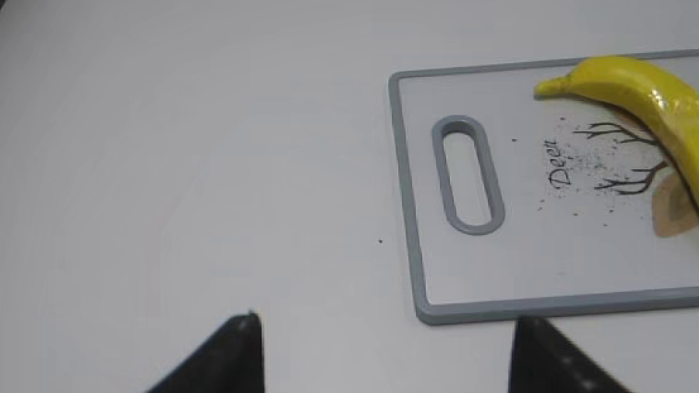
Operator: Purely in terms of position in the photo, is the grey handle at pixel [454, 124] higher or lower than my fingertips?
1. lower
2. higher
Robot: 2
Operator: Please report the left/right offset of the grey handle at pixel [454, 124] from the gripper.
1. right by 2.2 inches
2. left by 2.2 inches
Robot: 1
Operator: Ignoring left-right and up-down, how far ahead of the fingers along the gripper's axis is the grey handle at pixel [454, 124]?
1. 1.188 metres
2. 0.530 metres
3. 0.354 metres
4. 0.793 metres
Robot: 3
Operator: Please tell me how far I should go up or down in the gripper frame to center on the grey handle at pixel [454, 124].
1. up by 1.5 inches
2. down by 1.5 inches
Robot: 2
